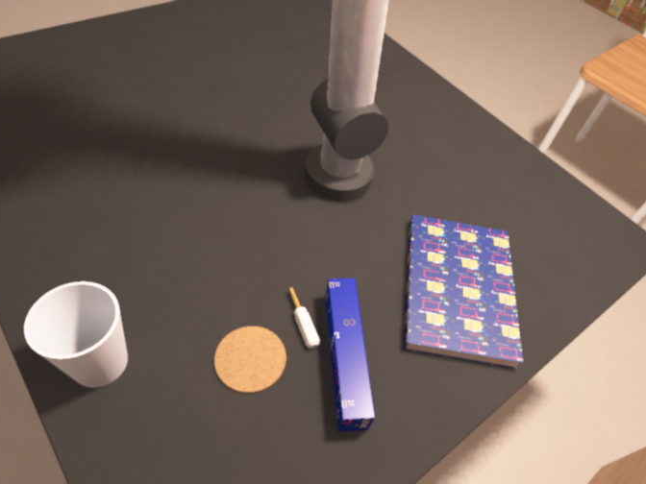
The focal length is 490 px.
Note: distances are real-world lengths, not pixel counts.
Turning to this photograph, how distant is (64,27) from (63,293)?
732 mm

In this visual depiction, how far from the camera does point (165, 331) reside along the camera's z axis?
0.64 m

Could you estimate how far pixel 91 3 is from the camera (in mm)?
2236

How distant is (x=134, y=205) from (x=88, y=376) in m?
0.29

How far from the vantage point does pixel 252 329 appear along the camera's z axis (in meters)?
0.65

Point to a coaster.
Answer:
(250, 359)

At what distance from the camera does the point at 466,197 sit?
841 mm

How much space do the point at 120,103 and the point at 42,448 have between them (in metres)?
0.78

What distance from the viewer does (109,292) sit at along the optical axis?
540 millimetres

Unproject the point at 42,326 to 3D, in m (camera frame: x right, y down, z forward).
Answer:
(-0.299, 0.090, 0.536)

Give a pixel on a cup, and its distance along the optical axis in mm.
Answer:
(77, 330), 588 mm

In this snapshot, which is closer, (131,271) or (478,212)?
(131,271)

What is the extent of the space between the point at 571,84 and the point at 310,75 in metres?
1.75

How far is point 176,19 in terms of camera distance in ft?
3.56

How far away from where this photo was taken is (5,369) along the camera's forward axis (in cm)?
120.8

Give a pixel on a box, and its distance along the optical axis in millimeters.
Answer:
(348, 356), 590 millimeters

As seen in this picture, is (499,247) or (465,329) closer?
(465,329)

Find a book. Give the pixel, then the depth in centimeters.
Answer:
(460,293), 69.3 centimeters

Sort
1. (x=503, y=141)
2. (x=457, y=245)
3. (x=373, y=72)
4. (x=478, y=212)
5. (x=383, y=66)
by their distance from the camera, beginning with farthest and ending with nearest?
(x=383, y=66) → (x=503, y=141) → (x=478, y=212) → (x=457, y=245) → (x=373, y=72)

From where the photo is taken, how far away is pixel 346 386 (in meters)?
0.57

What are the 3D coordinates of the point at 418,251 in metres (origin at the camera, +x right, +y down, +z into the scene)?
(0.144, 0.014, 0.732)
